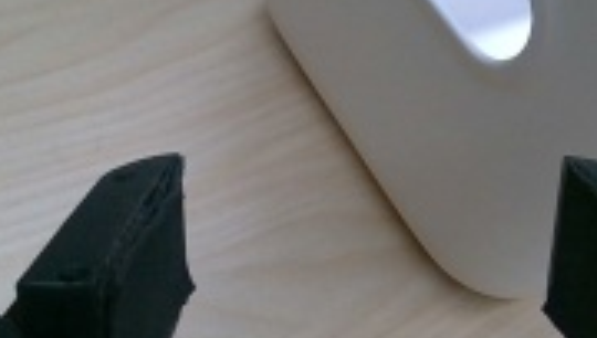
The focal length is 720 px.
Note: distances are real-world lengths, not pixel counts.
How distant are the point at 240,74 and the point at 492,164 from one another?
0.12 metres

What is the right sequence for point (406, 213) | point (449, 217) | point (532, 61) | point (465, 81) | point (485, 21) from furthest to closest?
1. point (485, 21)
2. point (406, 213)
3. point (449, 217)
4. point (465, 81)
5. point (532, 61)

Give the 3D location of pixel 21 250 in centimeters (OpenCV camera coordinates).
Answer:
(-8.3, 2.4, 21.6)

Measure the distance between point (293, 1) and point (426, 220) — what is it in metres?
0.09

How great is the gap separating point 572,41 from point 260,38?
15.4 centimetres

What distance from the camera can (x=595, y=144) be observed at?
0.531 feet

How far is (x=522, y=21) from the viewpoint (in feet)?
1.04

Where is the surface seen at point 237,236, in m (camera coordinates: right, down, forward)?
(-0.020, 0.022, 0.234)

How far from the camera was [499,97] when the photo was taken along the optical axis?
6.99 inches

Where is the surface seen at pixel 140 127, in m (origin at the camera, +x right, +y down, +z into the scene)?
(-0.054, -0.014, 0.250)

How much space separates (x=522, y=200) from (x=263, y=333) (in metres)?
0.09

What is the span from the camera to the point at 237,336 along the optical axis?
0.706ft

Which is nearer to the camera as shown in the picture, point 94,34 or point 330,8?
point 330,8

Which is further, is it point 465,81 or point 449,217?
point 449,217

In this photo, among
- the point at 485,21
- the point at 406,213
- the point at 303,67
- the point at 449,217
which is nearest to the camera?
the point at 449,217

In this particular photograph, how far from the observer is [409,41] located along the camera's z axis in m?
0.20

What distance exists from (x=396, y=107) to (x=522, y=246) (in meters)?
0.06

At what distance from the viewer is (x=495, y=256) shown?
0.21 m

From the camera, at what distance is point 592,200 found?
0.09 m

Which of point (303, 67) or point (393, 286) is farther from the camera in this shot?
point (303, 67)

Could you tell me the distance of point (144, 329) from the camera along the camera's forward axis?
81 mm

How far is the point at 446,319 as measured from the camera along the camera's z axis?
0.770 ft

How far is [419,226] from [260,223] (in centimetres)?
5.2
